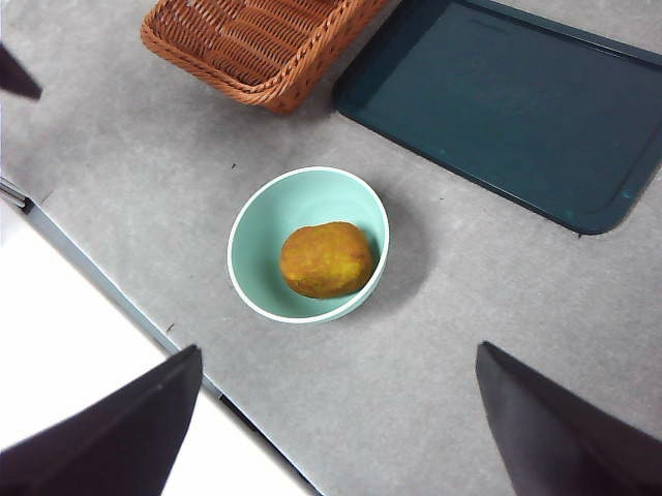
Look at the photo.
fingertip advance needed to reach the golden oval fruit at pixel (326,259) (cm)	20.0
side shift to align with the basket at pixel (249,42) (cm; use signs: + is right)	-9.2
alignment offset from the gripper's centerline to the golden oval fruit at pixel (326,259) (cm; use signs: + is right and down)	(-1.0, 5.6)
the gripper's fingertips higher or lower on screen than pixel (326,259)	lower
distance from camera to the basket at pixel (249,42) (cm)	48.1
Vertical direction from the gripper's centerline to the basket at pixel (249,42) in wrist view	up
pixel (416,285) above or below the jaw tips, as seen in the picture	above
